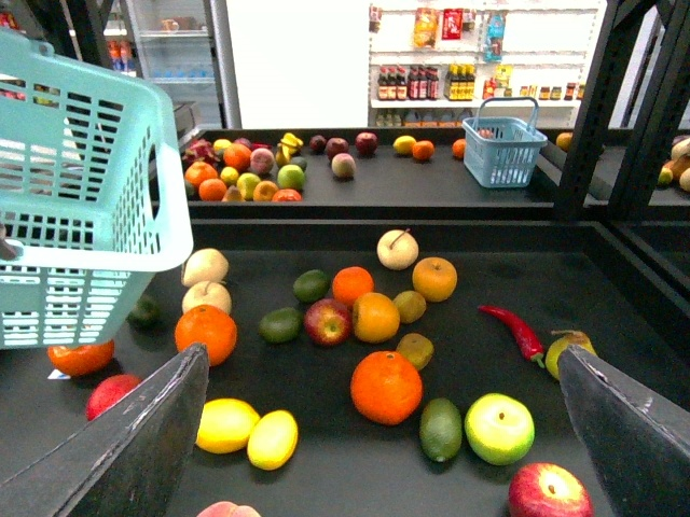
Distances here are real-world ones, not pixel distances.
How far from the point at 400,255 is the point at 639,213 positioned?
2.021 feet

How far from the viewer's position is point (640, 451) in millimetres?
75

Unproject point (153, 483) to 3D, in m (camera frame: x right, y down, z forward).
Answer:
(-0.035, 0.040, 0.077)

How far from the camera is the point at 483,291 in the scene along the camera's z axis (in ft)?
2.899

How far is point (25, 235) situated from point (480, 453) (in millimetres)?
663

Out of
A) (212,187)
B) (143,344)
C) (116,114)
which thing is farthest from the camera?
(212,187)

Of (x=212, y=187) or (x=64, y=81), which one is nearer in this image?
(x=64, y=81)

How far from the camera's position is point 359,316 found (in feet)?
2.388

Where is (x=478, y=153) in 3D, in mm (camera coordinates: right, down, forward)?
(446, -371, 1436)

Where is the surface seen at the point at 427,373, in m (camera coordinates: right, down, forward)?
(0.132, 0.176, 0.688)

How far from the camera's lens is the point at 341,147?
5.515ft

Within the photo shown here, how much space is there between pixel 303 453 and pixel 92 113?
1.621 feet

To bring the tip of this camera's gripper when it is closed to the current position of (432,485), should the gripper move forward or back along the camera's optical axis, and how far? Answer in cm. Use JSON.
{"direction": "forward", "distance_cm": 42.4}

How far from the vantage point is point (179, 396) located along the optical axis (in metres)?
0.084

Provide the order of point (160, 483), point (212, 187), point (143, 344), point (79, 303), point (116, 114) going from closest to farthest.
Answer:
point (160, 483)
point (79, 303)
point (116, 114)
point (143, 344)
point (212, 187)

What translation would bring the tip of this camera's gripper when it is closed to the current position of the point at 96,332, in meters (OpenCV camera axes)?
(-0.278, 0.052, 0.362)

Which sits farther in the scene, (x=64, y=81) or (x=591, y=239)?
(x=591, y=239)

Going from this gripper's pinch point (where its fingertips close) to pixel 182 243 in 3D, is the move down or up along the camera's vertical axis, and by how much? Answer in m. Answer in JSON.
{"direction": "up", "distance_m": 0.041}

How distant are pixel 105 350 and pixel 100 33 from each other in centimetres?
64.2

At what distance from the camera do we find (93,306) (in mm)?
425

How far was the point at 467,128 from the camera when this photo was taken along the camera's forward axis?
5.044 ft

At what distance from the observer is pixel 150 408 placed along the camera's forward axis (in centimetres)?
7.6

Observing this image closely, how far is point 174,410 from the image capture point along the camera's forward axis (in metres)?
0.082

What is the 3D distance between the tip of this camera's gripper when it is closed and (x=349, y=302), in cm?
71.1

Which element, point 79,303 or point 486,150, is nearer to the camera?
point 79,303

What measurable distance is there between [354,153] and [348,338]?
115.5 centimetres

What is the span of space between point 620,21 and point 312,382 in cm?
89.1
